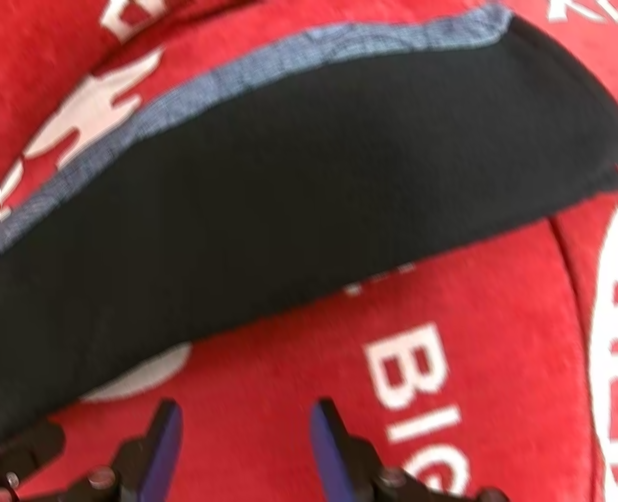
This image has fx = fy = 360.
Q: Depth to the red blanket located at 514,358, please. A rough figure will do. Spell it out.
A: Fifteen centimetres.
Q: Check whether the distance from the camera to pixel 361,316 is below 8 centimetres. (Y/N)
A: N.
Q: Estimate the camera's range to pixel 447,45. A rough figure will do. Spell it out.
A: Nineteen centimetres.
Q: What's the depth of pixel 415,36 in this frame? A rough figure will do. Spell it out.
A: Nineteen centimetres.
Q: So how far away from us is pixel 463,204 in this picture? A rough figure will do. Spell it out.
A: Seventeen centimetres.
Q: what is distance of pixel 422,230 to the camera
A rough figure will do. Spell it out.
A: Seventeen centimetres.
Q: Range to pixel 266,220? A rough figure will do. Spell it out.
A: Eighteen centimetres.
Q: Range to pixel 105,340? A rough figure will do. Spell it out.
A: Eighteen centimetres.
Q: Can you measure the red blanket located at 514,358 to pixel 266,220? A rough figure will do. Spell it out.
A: Fourteen centimetres.
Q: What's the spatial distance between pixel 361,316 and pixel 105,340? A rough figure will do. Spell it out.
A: Fourteen centimetres.
